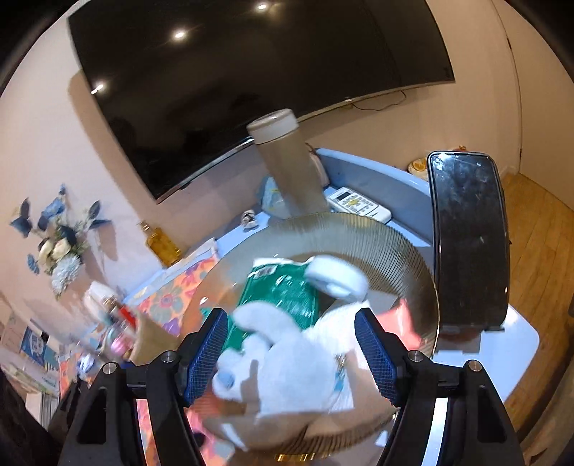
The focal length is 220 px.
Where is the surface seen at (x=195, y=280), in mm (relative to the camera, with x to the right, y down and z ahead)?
(-178, 50, 391)

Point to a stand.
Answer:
(466,233)

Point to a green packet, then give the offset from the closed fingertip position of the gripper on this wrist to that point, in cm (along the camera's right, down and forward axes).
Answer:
[283, 298], offset (-0.7, 1.3, 11.5)

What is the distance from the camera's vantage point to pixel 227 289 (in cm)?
29.6

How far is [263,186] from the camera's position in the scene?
47.6 centimetres

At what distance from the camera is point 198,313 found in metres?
0.25

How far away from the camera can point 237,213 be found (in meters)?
0.53

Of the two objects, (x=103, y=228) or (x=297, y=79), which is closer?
(x=297, y=79)

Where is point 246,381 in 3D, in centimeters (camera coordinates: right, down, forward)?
(-3.6, 10.9, 16.4)

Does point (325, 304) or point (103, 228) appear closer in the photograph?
point (325, 304)

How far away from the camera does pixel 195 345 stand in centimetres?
7.2

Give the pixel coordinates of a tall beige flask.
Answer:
(287, 169)

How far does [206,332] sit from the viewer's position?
0.08 metres

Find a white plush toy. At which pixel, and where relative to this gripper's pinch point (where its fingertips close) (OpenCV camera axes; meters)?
[287, 358], offset (-0.003, 0.044, 0.028)

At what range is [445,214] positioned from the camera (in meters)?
0.16

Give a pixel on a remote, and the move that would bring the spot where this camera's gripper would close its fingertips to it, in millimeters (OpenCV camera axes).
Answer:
[359,206], offset (117, -117, 228)

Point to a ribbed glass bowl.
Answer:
[395, 244]

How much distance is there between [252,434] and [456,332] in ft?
0.62

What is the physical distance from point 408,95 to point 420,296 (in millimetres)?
715

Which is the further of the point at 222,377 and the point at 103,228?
the point at 103,228

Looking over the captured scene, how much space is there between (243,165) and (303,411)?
480 millimetres

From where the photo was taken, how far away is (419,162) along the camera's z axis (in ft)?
2.17

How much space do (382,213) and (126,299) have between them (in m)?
0.65
